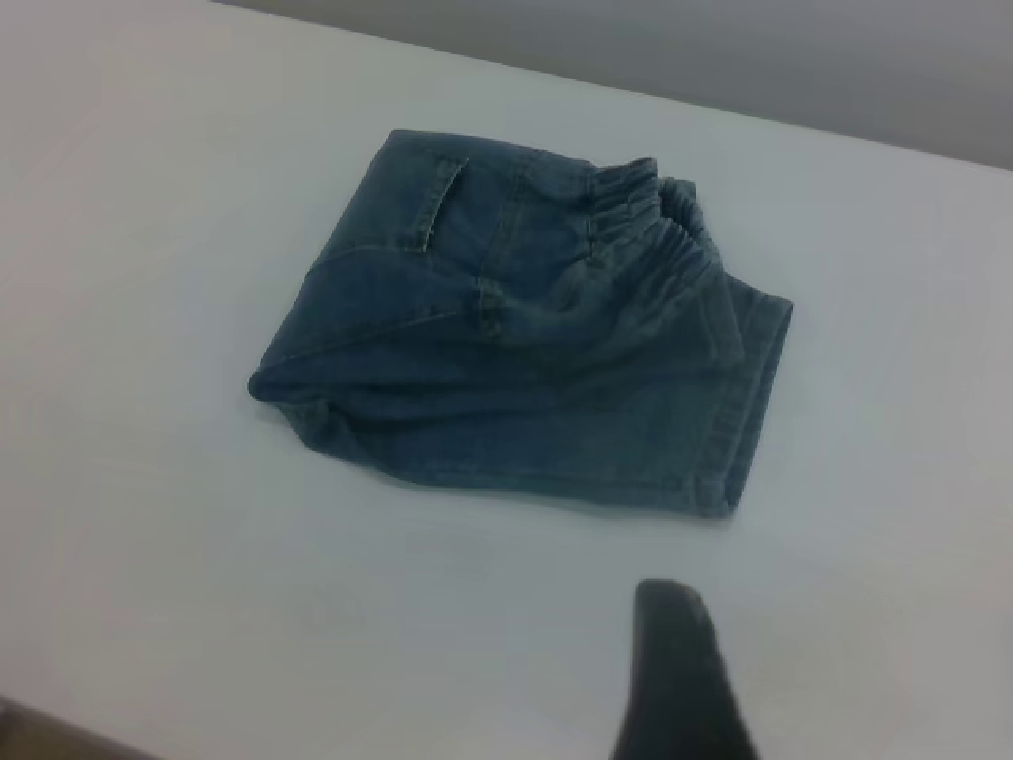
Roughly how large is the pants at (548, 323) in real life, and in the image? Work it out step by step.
Physical size ≈ 28.7 cm
Edge pixels: (300, 292), (780, 352)
Apparent size = √((780 − 300)² + (352 − 292)²) = 484 px
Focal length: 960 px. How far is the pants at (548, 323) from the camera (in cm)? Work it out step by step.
Distance from the camera = focal length × physical size / apparent size = 960 × 28.7 / 484 = 56.9 cm
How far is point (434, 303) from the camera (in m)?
0.52
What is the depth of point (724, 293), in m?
0.59
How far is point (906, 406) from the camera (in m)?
0.57
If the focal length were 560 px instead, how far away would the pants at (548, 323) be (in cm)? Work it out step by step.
Distance from the camera = focal length × physical size / apparent size = 560 × 28.7 / 484 = 33.2 cm
